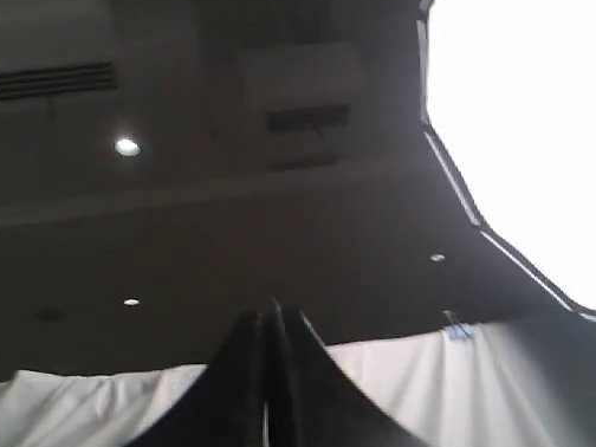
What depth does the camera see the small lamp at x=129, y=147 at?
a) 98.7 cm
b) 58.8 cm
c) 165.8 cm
c) 165.8 cm
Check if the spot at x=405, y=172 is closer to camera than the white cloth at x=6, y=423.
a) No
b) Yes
a) No
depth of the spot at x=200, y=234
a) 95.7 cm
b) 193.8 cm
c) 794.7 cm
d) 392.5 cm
b) 193.8 cm
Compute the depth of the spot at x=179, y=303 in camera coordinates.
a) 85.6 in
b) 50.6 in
a) 85.6 in
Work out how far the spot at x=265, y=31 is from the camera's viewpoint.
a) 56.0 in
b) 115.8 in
a) 56.0 in
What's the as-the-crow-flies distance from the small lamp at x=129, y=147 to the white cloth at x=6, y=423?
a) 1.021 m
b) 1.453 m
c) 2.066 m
a) 1.021 m
